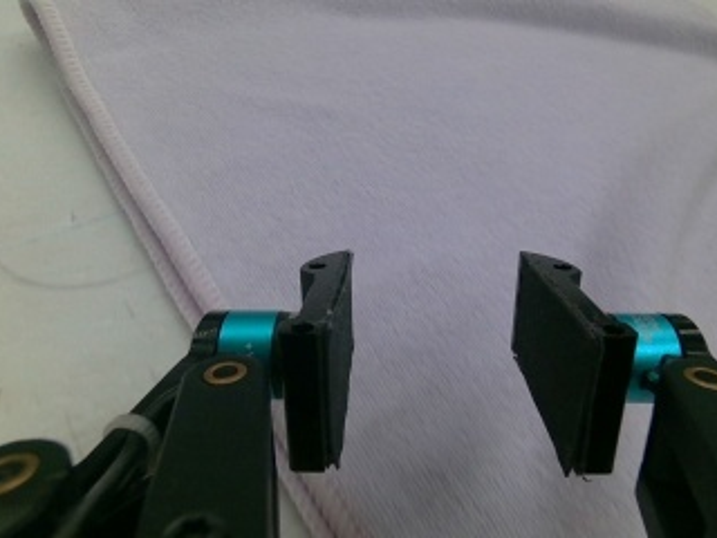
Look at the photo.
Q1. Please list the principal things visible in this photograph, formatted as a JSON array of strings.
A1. ["cloth", "robot gripper", "white surface"]

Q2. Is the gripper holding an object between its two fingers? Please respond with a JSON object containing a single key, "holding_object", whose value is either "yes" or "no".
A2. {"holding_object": "no"}

Q3. What's the camera's distance to the surface at (36, 124)? Report lengths in cm. Format: JSON
A3. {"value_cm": 16.9}

Q4. which of the cloth at pixel (451, 135) and the surface at (713, 370) does the camera see from farther away
Format: JSON
A4. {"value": "cloth at pixel (451, 135)"}

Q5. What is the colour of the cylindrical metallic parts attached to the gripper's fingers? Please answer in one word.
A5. Teal

